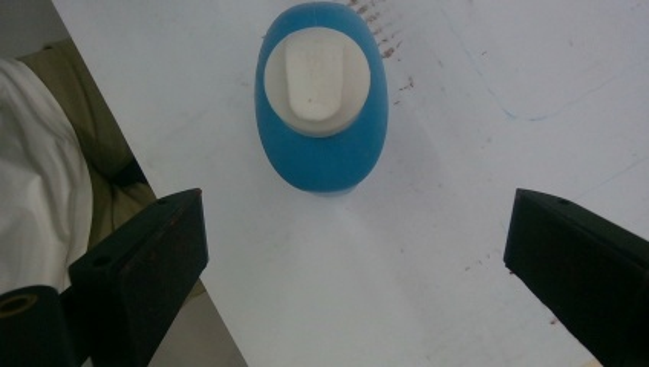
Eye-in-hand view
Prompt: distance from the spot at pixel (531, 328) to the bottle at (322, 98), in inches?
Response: The distance is about 11.6 in.

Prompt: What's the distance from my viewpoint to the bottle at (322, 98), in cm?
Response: The camera is 9.2 cm from the bottle at (322, 98).

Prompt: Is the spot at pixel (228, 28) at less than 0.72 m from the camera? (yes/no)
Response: Yes.

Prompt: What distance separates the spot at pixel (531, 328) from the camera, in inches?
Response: 11.0 in from the camera.

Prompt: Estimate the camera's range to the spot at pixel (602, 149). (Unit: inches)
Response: The spot at pixel (602, 149) sits about 11.1 in away.

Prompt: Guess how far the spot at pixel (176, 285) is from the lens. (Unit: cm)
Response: It's about 7.8 cm away.

